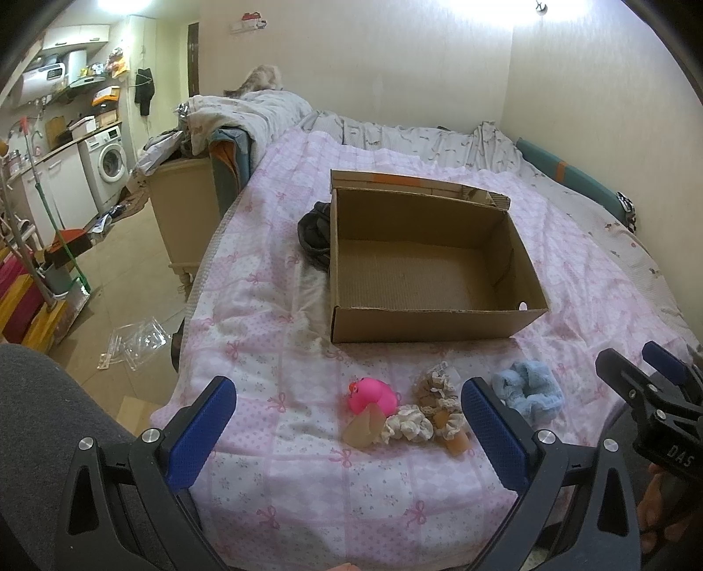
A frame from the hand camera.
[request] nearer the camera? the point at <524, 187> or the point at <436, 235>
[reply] the point at <436, 235>
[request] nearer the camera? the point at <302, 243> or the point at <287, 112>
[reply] the point at <302, 243>
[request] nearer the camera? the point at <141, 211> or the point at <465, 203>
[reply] the point at <465, 203>
